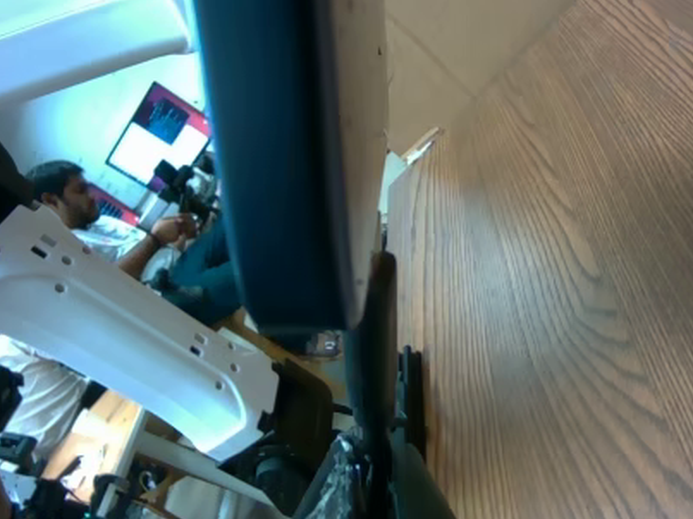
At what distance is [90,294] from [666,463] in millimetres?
346

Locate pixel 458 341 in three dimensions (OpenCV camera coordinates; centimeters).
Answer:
(11.0, 8.0, 54.0)

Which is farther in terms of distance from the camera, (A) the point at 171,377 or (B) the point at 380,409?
(A) the point at 171,377

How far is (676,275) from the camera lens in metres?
0.365

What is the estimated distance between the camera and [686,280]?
0.356 m

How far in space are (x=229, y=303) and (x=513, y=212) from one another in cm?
130.4

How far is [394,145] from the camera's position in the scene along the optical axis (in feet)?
2.948

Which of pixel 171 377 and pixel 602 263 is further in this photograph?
pixel 602 263

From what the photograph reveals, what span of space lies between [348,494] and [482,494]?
15.00 inches

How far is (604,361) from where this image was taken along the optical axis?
377 mm

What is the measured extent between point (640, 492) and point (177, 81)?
3.012 meters

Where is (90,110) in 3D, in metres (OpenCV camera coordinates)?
(-1.283, -0.750, 2.911)

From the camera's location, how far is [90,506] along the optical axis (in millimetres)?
1334

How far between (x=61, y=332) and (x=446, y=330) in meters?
0.357

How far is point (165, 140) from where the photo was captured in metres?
2.650

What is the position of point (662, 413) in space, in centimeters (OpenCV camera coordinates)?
(19.2, 9.3, 32.2)

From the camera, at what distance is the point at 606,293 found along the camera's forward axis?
41.1 centimetres

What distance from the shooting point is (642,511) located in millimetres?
301

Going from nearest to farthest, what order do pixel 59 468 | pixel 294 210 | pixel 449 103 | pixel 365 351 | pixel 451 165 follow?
pixel 294 210
pixel 365 351
pixel 451 165
pixel 449 103
pixel 59 468

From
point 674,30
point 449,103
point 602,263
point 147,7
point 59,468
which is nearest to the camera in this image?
point 147,7

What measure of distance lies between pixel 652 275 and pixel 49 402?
222.5 cm

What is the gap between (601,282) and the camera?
420 millimetres

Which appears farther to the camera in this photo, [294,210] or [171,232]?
[171,232]
